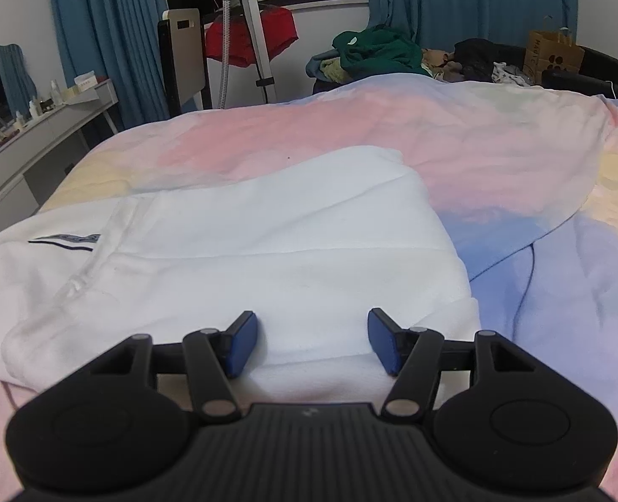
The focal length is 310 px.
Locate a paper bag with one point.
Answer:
(553,57)

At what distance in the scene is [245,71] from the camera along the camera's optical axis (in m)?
1.439

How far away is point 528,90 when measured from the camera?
0.497 metres

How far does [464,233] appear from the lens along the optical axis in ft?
0.858

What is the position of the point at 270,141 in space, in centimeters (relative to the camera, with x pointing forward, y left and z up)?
(45.9, 5.9, 16.7)

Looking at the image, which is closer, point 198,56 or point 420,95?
point 420,95

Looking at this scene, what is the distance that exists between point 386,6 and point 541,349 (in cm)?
169.1

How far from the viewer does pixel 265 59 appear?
101.3cm

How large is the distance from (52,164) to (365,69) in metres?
1.839

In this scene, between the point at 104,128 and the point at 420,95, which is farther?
the point at 104,128

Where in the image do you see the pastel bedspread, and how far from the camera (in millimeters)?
(475, 150), 369 millimeters

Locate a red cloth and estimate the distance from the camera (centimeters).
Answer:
(240, 40), 112.0 centimeters

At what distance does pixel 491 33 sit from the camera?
3.996 ft

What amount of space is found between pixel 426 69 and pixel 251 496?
1522 mm

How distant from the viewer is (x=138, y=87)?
60.32 inches

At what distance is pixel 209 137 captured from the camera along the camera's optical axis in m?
0.493

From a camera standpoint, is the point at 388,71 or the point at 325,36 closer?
the point at 388,71

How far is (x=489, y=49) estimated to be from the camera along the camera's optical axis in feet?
3.286

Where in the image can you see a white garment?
(285, 234)

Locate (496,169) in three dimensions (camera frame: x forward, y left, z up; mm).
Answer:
(335, -235, 102)

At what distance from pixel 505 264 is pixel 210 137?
0.475 meters
